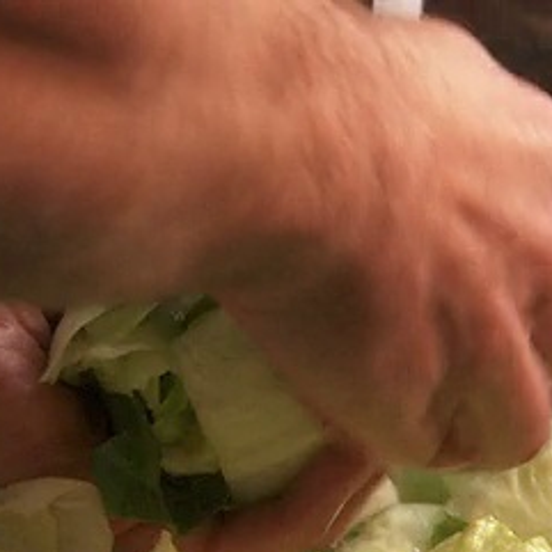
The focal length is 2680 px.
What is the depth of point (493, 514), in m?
0.690
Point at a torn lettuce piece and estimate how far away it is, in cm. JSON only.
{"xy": [182, 411], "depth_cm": 62.4}
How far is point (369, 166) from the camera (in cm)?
51.5
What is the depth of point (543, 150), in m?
0.562
